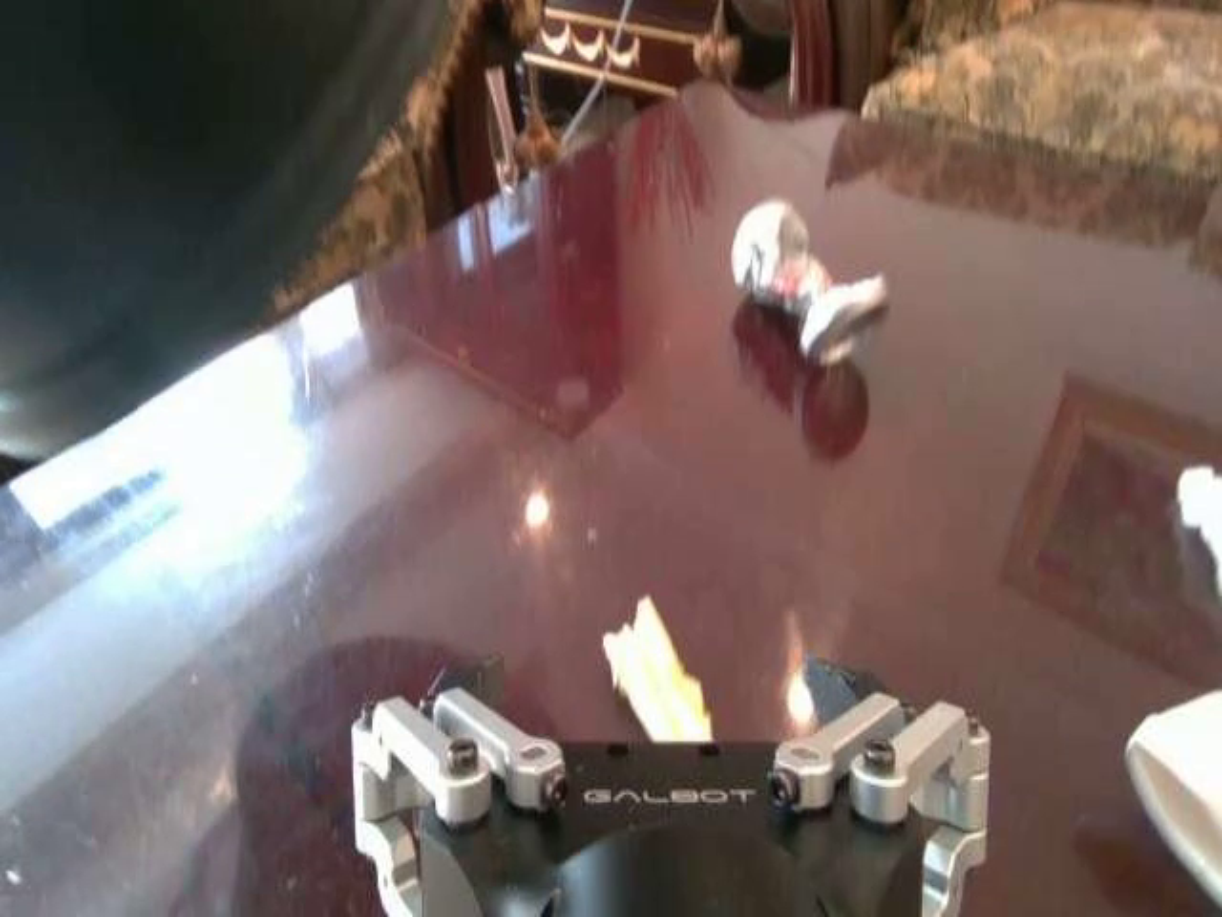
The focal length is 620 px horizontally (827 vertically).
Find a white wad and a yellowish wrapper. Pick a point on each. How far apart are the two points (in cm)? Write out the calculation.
White wad: pixel (802, 277), depth ~ 41.9 cm
Yellowish wrapper: pixel (661, 681), depth ~ 25.6 cm
Offset in the image plane ~ 19.4 cm
Depth offset = 41.9 - 25.6 = 16.3 cm
Distance = sqrt(offset in the image plane**2 + depth offset**2) = sqrt(19.4**2 + 16.3**2) = 25.3 cm
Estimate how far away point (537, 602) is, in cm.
29.9
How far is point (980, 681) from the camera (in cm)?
26.3
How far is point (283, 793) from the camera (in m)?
0.246
